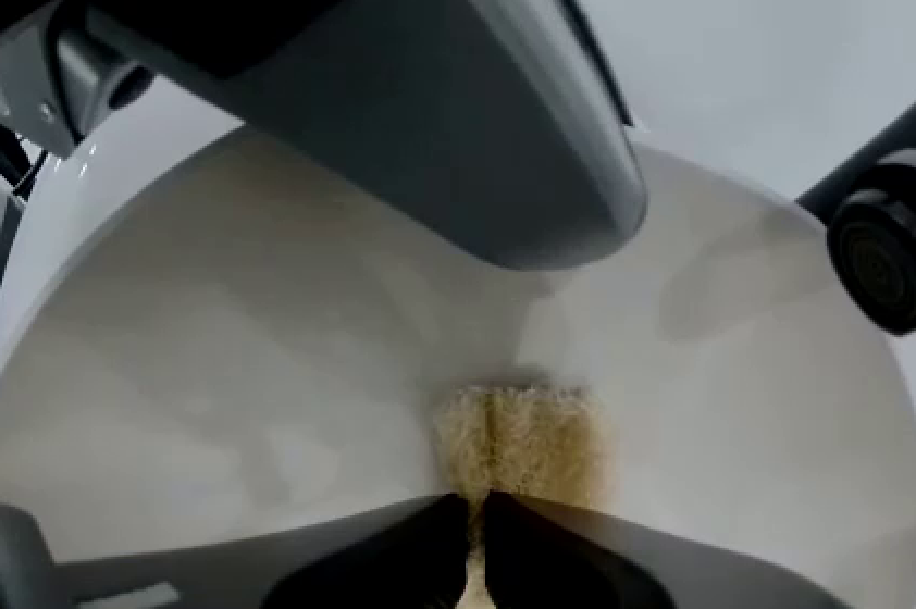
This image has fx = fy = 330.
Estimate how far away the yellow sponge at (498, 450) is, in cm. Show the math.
Real span: about 5.4 cm
Endpoints: (437, 461), (598, 434)
Apparent span = sqrt((598 - 437)^2 + (461 - 434)^2) = 163 px
Depth = focal length * real span / apparent span = 330 * 5.4 / 163 = 10.9 cm
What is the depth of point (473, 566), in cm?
9.1
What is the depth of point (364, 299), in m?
0.094
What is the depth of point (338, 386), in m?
0.099
